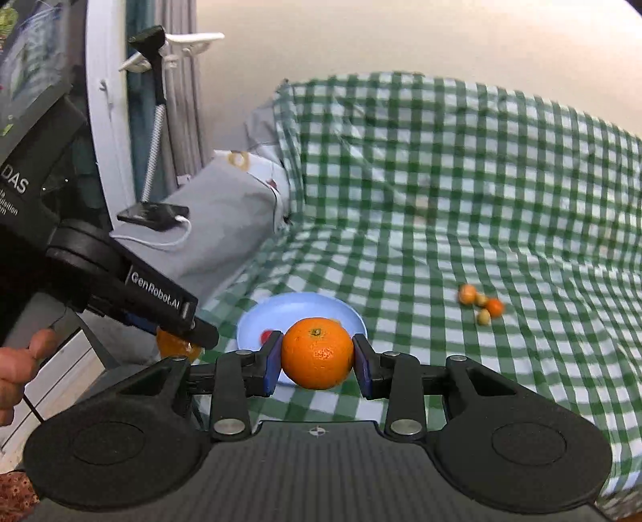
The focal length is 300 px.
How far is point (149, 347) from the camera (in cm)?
38.6
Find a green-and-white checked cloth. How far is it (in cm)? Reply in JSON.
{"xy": [426, 185], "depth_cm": 73.5}
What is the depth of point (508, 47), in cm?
57.7
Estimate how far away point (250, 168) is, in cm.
78.3
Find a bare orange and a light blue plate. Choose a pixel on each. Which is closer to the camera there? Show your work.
Bare orange: pixel (317, 352), depth ~ 12.0 cm
Light blue plate: pixel (281, 310), depth ~ 51.5 cm
Compare the depths: 12.0 < 51.5
Closer to the camera: bare orange
